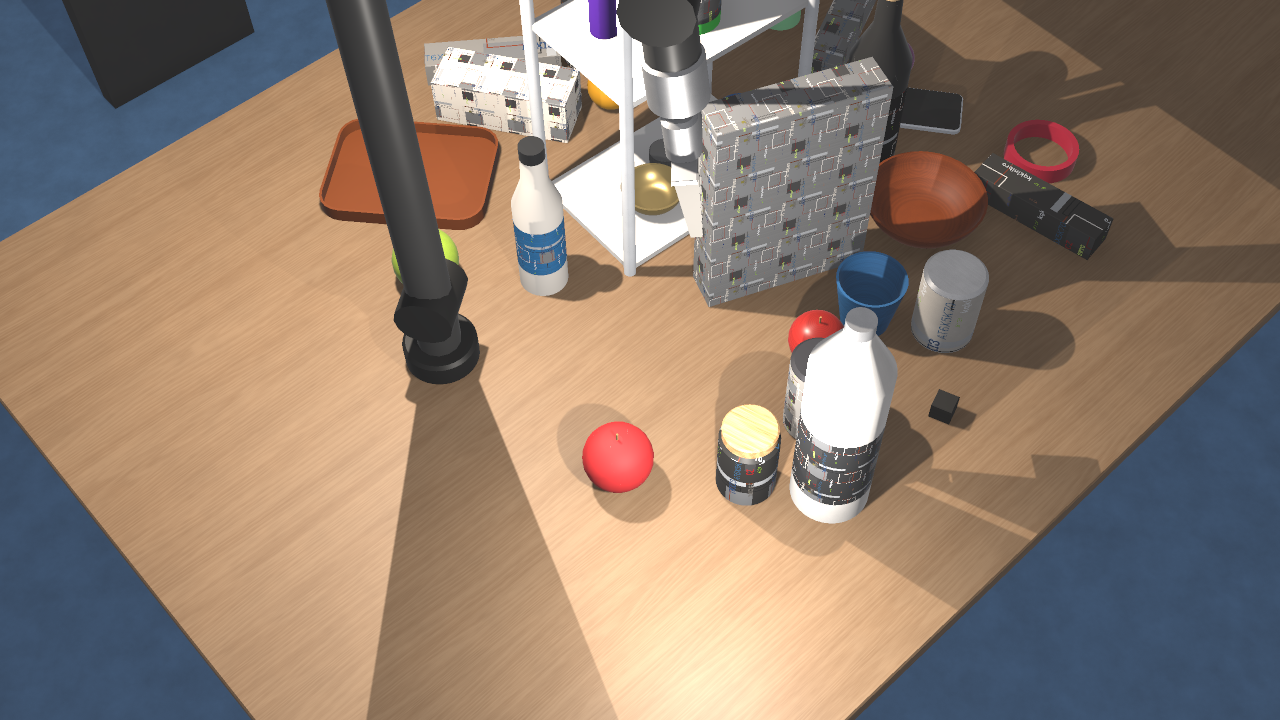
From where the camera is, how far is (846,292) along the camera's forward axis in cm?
170.7

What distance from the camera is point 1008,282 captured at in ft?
5.736

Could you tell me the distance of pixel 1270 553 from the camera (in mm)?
2290

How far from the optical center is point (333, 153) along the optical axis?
1.859 meters

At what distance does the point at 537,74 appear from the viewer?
5.490 ft

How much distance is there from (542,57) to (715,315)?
1.563 ft

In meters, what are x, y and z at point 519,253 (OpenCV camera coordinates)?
(-0.144, -0.127, 1.697)

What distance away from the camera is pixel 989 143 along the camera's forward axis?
188.6 centimetres

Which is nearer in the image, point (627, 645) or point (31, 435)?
point (627, 645)

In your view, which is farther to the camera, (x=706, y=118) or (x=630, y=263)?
(x=630, y=263)

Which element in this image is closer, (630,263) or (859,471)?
(859,471)

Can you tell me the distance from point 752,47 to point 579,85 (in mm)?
272

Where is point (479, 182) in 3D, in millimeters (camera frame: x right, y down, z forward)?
(-209, -231, 1849)

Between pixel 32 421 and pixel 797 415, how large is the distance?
0.881m

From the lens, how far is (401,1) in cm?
309.0

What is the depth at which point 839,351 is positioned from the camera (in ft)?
4.429

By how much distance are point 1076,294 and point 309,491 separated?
0.944 metres
